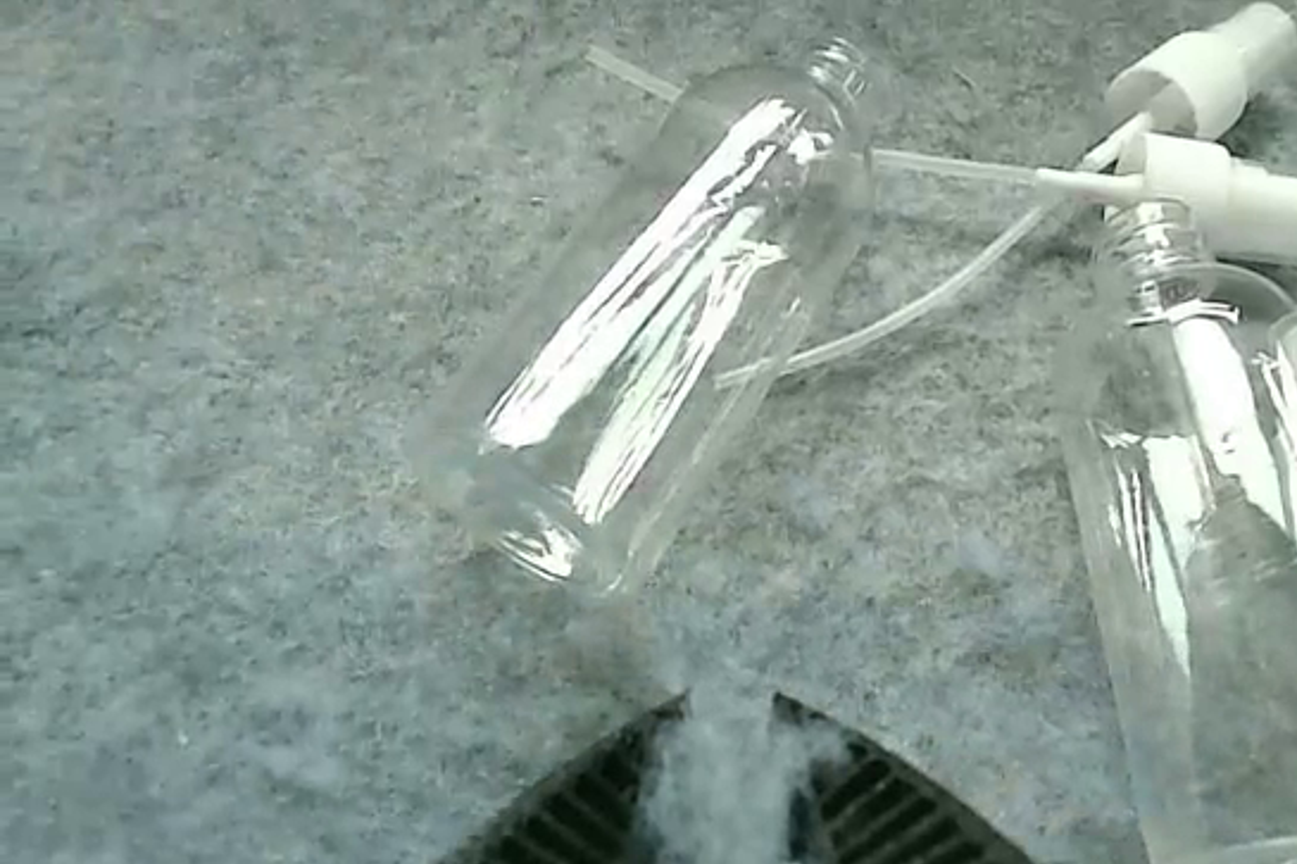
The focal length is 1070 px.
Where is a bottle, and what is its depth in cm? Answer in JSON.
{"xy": [600, 408], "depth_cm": 15.8}
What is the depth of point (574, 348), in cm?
15.8
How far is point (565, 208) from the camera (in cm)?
21.8
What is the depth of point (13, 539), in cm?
18.3
